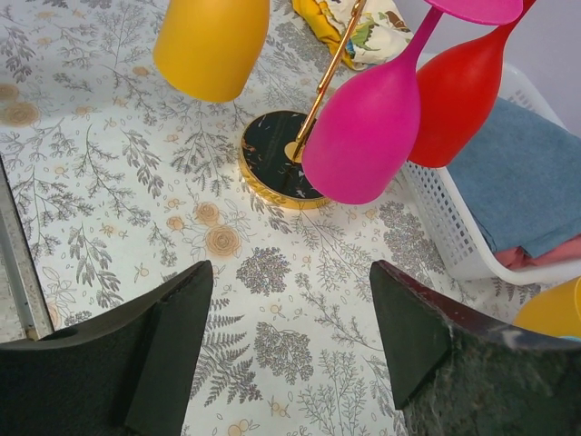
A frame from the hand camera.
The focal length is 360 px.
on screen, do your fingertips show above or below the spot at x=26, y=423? Above.
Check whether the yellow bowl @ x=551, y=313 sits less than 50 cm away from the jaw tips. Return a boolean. True
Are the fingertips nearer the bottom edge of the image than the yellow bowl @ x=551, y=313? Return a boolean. False.
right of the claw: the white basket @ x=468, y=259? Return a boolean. True
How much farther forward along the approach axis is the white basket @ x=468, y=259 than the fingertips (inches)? Roughly 5.8 in.
